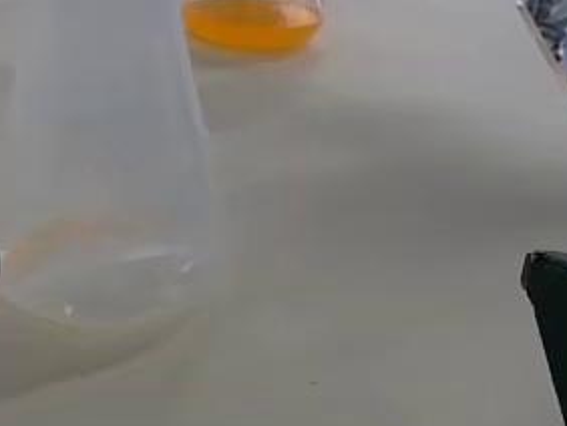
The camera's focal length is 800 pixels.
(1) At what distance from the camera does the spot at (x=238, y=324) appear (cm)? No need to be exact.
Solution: 26
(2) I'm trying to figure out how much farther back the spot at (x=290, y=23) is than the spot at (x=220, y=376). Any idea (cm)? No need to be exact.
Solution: 24
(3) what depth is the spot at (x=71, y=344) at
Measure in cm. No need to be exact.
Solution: 24
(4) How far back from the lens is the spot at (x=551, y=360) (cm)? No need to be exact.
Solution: 10
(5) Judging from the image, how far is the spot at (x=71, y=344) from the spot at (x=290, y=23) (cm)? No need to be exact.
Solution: 29
